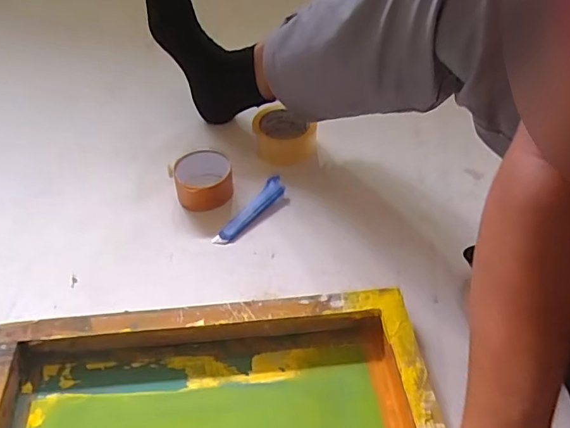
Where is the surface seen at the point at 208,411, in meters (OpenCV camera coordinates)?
(-0.080, 0.206, 0.509)

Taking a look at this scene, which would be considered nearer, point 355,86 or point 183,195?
point 355,86

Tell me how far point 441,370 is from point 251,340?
0.682 ft

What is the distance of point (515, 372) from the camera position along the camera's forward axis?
1.183 ft

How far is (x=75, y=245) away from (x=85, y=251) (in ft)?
0.055

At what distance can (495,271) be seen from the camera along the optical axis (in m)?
0.371

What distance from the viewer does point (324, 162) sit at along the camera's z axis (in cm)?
76.2

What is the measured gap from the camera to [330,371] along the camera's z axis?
540 mm

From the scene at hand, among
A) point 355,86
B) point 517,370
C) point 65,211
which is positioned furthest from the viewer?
point 65,211

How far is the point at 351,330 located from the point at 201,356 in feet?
0.560

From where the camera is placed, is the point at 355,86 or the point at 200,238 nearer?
the point at 355,86

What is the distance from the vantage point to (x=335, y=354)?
0.548 meters

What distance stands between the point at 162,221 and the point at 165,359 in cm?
20.4

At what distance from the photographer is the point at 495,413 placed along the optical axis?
35.9 centimetres

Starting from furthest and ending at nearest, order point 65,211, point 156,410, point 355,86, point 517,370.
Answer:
point 65,211 > point 355,86 > point 156,410 > point 517,370

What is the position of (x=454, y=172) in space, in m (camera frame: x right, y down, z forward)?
(0.256, -0.063, 0.767)

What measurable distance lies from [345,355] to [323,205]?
237 millimetres

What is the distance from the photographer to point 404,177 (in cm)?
75.4

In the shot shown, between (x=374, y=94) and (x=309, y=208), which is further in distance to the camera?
(x=309, y=208)

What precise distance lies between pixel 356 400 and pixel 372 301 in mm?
107

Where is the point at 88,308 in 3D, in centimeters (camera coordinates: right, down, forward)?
(-24.2, 11.7, 59.0)

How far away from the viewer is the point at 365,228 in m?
0.692

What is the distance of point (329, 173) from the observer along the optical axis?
0.758m
